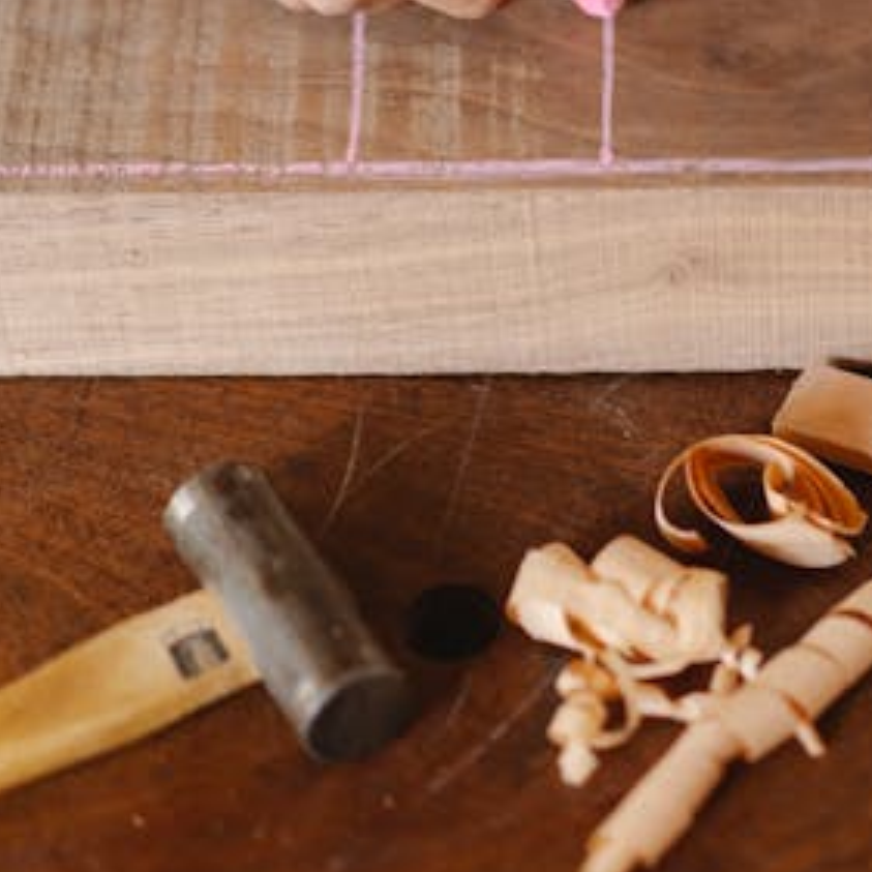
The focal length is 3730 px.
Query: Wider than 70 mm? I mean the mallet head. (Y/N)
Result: N
